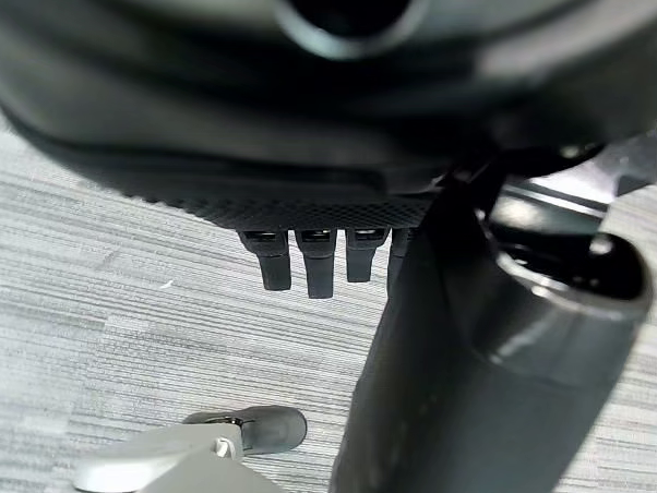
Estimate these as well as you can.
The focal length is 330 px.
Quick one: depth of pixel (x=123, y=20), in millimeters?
~43 millimeters
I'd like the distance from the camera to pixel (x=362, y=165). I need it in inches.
~2.4 inches
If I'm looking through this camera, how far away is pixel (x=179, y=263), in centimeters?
~56.3 centimeters
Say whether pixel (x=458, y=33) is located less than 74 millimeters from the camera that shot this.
yes
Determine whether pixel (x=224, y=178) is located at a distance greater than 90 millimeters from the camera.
no
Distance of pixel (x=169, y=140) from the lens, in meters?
~0.058 meters
